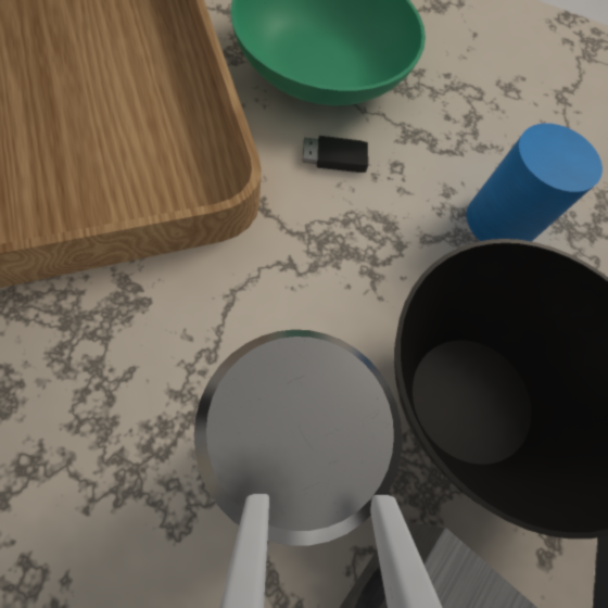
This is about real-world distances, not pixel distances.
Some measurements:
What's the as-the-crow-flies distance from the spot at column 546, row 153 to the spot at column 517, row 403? 15 cm.
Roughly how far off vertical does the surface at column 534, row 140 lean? 90 deg.
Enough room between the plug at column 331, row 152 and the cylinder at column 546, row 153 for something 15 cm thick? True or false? False.
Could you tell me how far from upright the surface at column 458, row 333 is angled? 29 deg.
